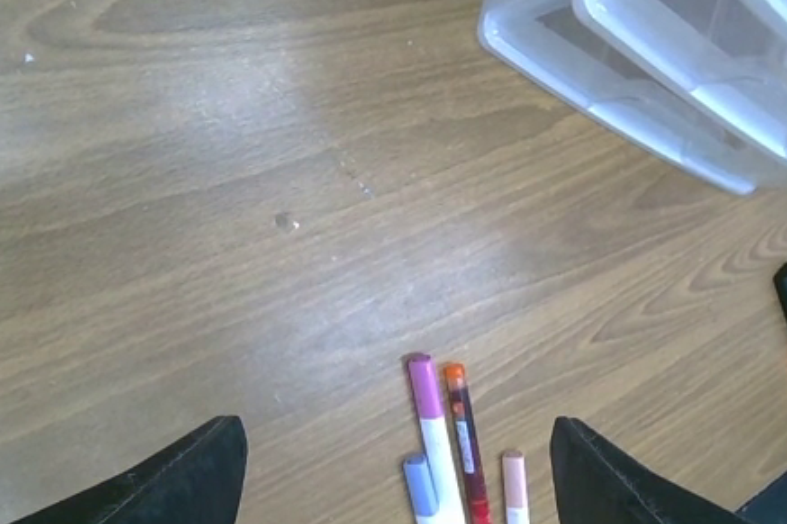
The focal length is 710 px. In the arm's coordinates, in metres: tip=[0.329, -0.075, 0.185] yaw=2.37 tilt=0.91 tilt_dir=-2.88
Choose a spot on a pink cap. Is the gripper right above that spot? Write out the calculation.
Pink cap: at (424, 371)
Going straight down, the gripper lands at: (190, 346)
Offset right in the image ≈ 0.109 m
Offset up in the image ≈ -0.020 m
Image right, in the arm's axes = (cos(yaw), sin(yaw)) = (cos(2.37), sin(2.37)) = (-0.717, 0.697)
Image up, in the arm's axes = (-sin(yaw), cos(yaw)) = (-0.697, -0.717)
Move = offset right * image right + offset up * image up = 0.109 * (-0.717, 0.697) + (-0.020) * (-0.697, -0.717) = (-0.064, 0.090) m
New position = tip + move = (0.329, -0.075) + (-0.064, 0.090) = (0.265, 0.015) m
Distance to move = sqrt((-0.064)^2 + 0.090^2) = 0.110 m
Lined up (within 0.02 m)? 0.110 >= 0.02, so no
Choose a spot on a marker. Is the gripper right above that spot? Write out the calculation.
Marker: at (424, 496)
Going straight down, the gripper lands at: (190, 346)
Offset right in the image ≈ 0.111 m
Offset up in the image ≈ -0.085 m
Image right, in the arm's axes = (cos(yaw), sin(yaw)) = (cos(2.37), sin(2.37)) = (-0.717, 0.697)
Image up, in the arm's axes = (-sin(yaw), cos(yaw)) = (-0.697, -0.717)
Move = offset right * image right + offset up * image up = 0.111 * (-0.717, 0.697) + (-0.085) * (-0.697, -0.717) = (-0.020, 0.138) m
New position = tip + move = (0.329, -0.075) + (-0.020, 0.138) = (0.309, 0.063) m
Distance to move = sqrt((-0.020)^2 + 0.138^2) = 0.139 m
Lined up (within 0.02 m)? 0.139 >= 0.02, so no
